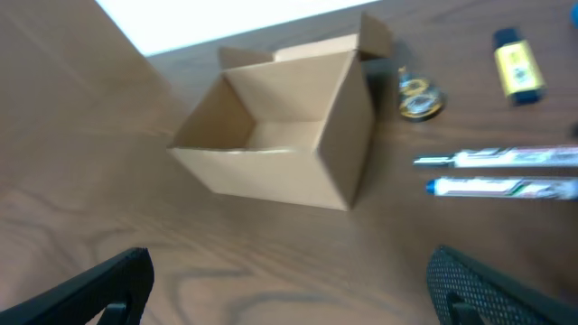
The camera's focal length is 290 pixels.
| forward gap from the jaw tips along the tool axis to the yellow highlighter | 23.5 centimetres |
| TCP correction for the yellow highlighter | 23.7 centimetres to the right, 2.7 centimetres up |
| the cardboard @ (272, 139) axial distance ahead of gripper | 32.5 centimetres |
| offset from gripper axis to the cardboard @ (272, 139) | 2.2 centimetres to the left, 7.6 centimetres down |
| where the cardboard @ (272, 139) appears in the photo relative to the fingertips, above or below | above |
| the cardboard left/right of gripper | left |
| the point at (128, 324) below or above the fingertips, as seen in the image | below |
